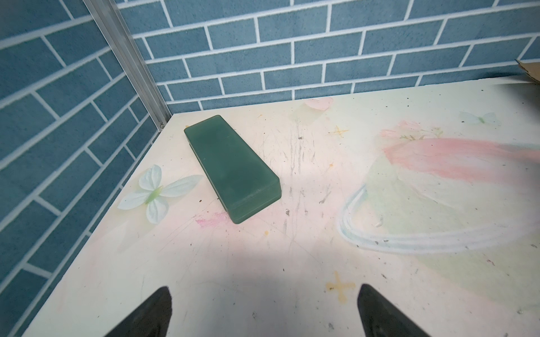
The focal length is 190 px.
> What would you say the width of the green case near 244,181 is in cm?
6.8 cm
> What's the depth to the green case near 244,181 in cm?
22.3 cm
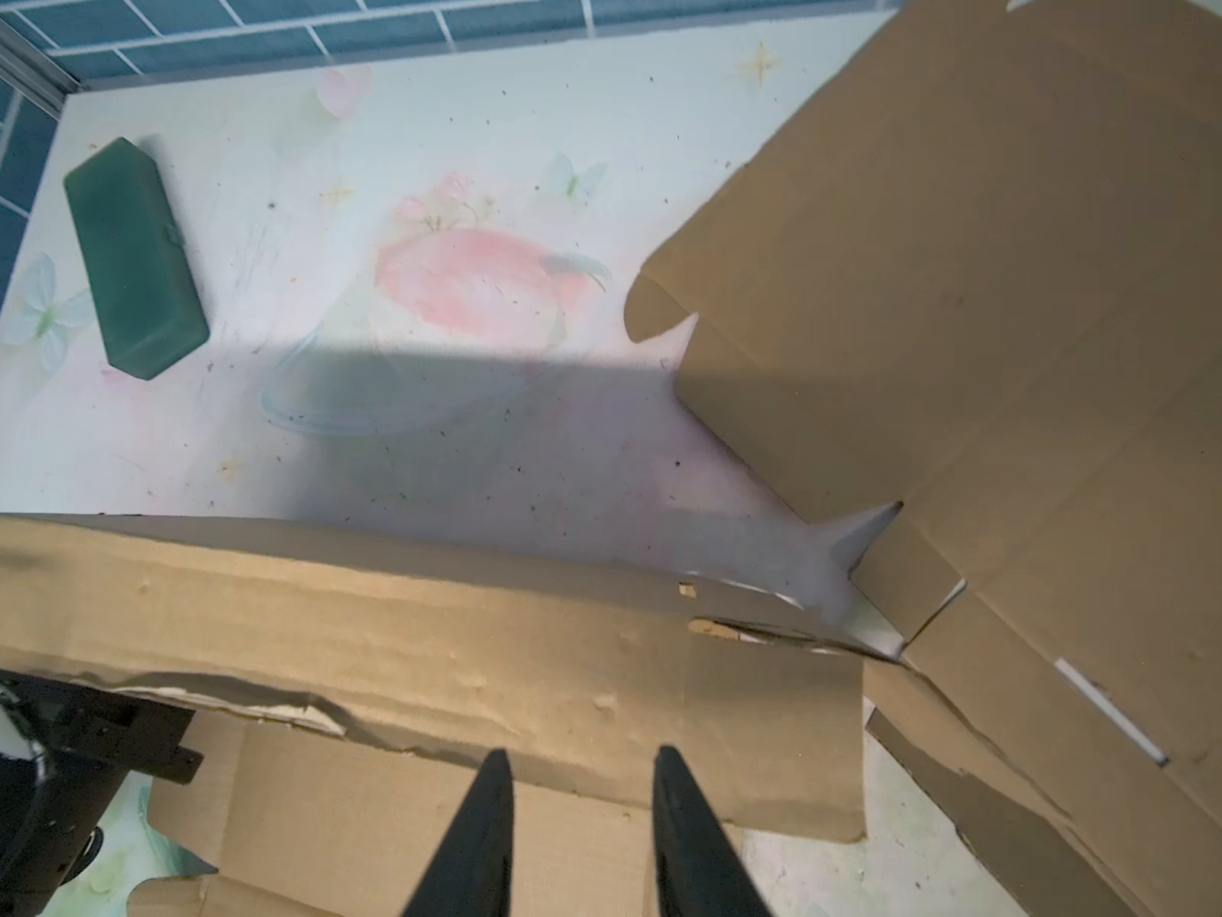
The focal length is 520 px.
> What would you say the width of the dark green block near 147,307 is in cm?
7.6 cm
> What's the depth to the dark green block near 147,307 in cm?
39.9 cm
